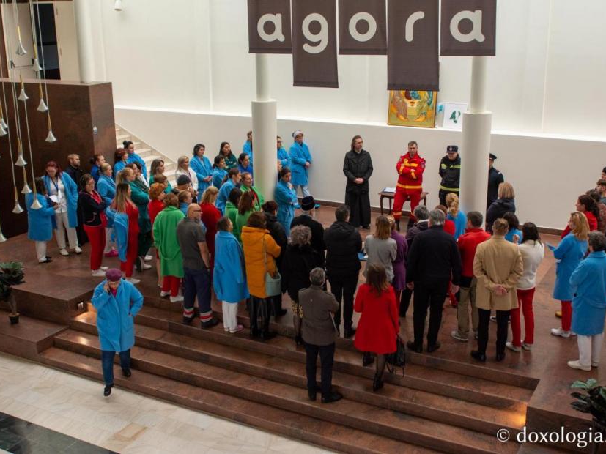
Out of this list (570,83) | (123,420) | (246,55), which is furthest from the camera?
(246,55)

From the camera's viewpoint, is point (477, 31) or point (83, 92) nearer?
point (477, 31)

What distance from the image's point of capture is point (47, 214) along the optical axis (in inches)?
423

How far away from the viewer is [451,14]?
8.07 metres

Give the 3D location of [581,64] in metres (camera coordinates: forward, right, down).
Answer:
(11.87, 4.71, -2.76)

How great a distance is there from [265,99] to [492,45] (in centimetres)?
357

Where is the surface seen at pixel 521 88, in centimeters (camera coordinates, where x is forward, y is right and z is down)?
(1244, 387, -245)

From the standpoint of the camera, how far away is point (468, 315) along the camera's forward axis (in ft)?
26.4

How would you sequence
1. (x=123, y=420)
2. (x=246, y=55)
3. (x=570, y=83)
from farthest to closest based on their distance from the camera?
(x=246, y=55) > (x=570, y=83) > (x=123, y=420)

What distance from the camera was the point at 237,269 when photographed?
8385mm

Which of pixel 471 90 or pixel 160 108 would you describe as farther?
pixel 160 108

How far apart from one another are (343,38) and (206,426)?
4.91m

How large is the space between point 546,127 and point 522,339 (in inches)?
220

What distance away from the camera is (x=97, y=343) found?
9291 millimetres

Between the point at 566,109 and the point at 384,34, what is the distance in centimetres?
517

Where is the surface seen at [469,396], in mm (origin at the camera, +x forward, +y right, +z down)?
(7381, 1751, 1787)

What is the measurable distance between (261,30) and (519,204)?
19.2 ft

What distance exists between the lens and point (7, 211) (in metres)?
14.1

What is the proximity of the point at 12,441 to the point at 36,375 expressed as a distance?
57.7 inches

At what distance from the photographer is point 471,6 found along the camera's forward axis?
795 centimetres

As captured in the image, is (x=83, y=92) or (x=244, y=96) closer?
(x=83, y=92)

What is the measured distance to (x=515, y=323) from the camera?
773cm

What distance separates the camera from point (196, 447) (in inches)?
289
